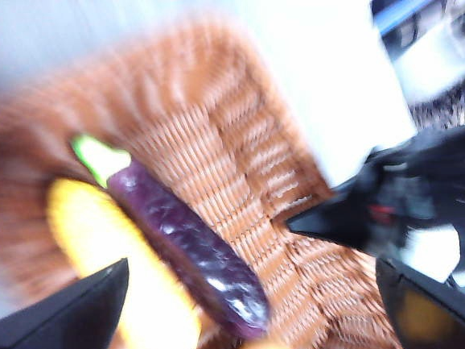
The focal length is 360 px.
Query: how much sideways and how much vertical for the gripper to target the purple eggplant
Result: Left by 2 centimeters, then down by 6 centimeters
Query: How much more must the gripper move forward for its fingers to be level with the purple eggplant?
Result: About 9 centimeters
